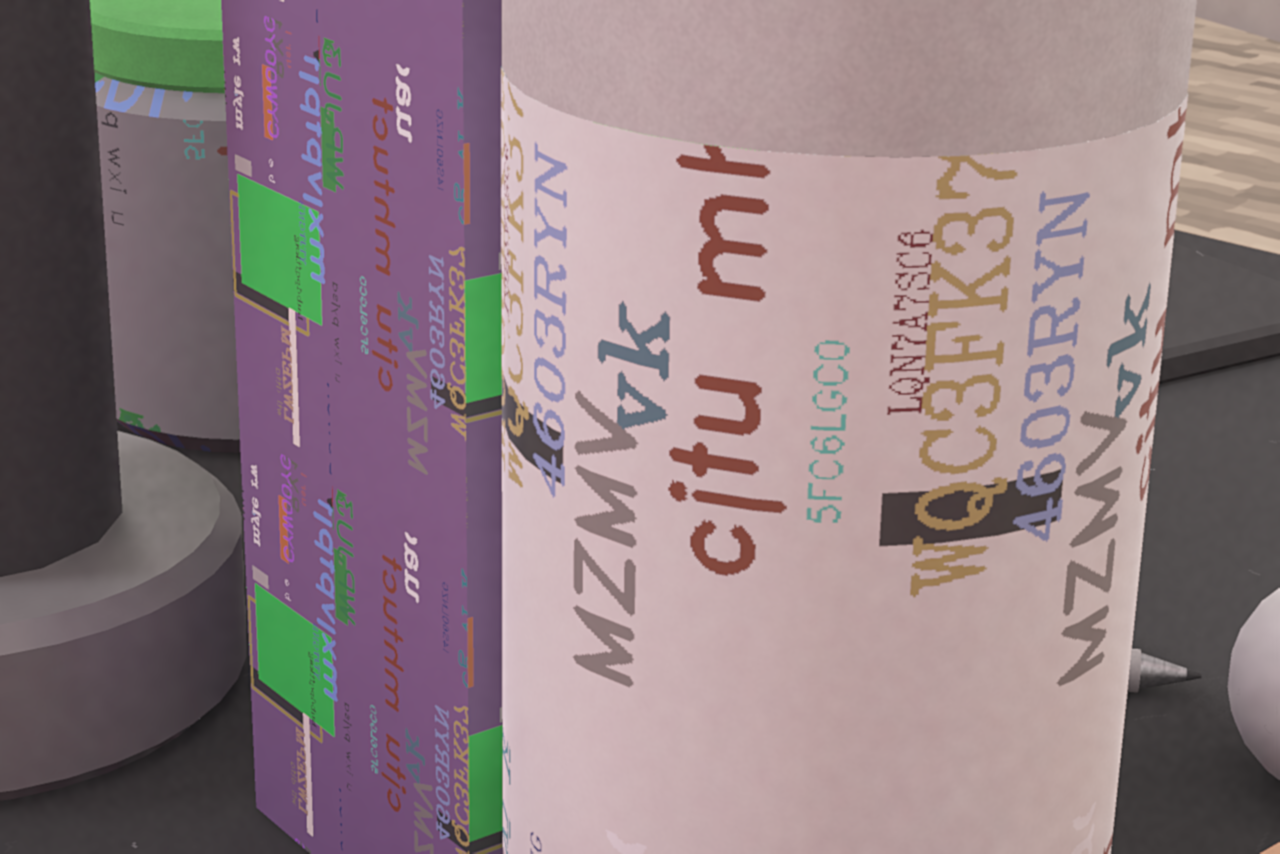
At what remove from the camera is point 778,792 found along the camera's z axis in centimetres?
30.8

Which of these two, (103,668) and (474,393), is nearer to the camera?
(474,393)

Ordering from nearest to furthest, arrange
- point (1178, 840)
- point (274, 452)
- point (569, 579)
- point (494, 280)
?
point (569, 579) → point (494, 280) → point (274, 452) → point (1178, 840)

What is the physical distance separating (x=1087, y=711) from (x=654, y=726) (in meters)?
0.06

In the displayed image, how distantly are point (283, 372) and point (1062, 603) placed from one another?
14.6cm

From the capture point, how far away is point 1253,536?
1.856 feet

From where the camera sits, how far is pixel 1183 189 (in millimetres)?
3211

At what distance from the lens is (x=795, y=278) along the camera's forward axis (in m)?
0.28

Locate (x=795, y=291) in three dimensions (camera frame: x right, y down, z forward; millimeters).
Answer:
(18, -16, 284)

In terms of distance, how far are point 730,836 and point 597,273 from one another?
7.4cm

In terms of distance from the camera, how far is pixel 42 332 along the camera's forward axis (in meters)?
0.44

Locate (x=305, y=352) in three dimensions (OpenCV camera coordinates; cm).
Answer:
(-5.3, -1.2, 39.1)

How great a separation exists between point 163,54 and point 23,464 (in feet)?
0.49

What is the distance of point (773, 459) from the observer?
0.29m

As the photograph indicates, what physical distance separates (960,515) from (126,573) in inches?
8.15

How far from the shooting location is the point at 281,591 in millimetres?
416

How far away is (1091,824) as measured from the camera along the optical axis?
0.33 m

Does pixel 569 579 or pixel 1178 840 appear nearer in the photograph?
pixel 569 579

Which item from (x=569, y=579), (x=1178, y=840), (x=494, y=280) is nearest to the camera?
(x=569, y=579)

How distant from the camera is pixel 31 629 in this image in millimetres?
434

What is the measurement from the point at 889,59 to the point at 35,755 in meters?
0.24

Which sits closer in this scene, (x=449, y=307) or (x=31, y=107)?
(x=449, y=307)

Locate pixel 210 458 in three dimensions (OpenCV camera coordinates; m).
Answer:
(-0.105, 0.008, 0.598)
